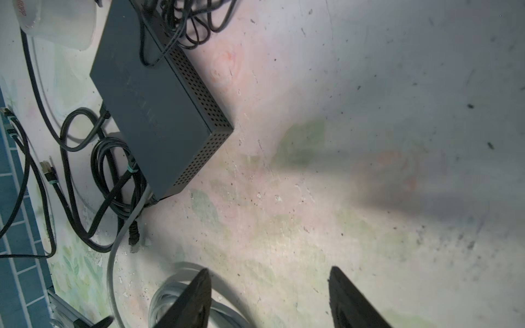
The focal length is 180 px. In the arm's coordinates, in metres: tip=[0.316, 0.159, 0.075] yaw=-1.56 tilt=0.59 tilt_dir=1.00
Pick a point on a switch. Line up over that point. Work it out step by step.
Switch: pixel (159, 114)
Spot straight below the gripper: (301, 228)
Error right in the image ≈ -0.121 m
Error up in the image ≈ 0.085 m
Image right, in the arm's axes = (cos(yaw), sin(yaw)) = (cos(-1.56), sin(-1.56)) = (0.011, -1.000)
Image up, in the arm's axes = (-sin(yaw), cos(yaw)) = (1.000, 0.011)
Move = error right × image right + error up × image up = -0.121 × (0.011, -1.000) + 0.085 × (1.000, 0.011) = (0.084, 0.122) m
Goal = tip + move = (0.316, 0.159) + (0.084, 0.122) = (0.400, 0.281) m
Distance to move = √(0.084² + 0.122²) = 0.148 m
Already lined up (within 0.02 m)? 0.148 ≥ 0.02, so no
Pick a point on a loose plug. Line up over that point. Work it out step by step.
Loose plug: pixel (133, 235)
Spot straight below the gripper: (301, 228)
Error right in the image ≈ -0.230 m
Error up in the image ≈ -0.056 m
Image right, in the arm's axes = (cos(yaw), sin(yaw)) = (cos(-1.56), sin(-1.56)) = (0.011, -1.000)
Image up, in the arm's axes = (-sin(yaw), cos(yaw)) = (1.000, 0.011)
Move = error right × image right + error up × image up = -0.230 × (0.011, -1.000) + (-0.056) × (1.000, 0.011) = (-0.059, 0.229) m
Goal = tip + move = (0.316, 0.159) + (-0.059, 0.229) = (0.257, 0.388) m
Distance to move = √((-0.059)² + 0.229²) = 0.236 m
Already lined up (within 0.02 m)? 0.236 ≥ 0.02, so no
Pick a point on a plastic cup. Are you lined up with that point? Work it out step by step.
Plastic cup: pixel (54, 19)
Spot straight below the gripper: (301, 228)
Error right in the image ≈ -0.273 m
Error up in the image ≈ 0.188 m
Image right, in the arm's axes = (cos(yaw), sin(yaw)) = (cos(-1.56), sin(-1.56)) = (0.011, -1.000)
Image up, in the arm's axes = (-sin(yaw), cos(yaw)) = (1.000, 0.011)
Move = error right × image right + error up × image up = -0.273 × (0.011, -1.000) + 0.188 × (1.000, 0.011) = (0.185, 0.275) m
Goal = tip + move = (0.316, 0.159) + (0.185, 0.275) = (0.501, 0.434) m
Distance to move = √(0.185² + 0.275²) = 0.331 m
Lined up (within 0.02 m)? 0.331 ≥ 0.02, so no
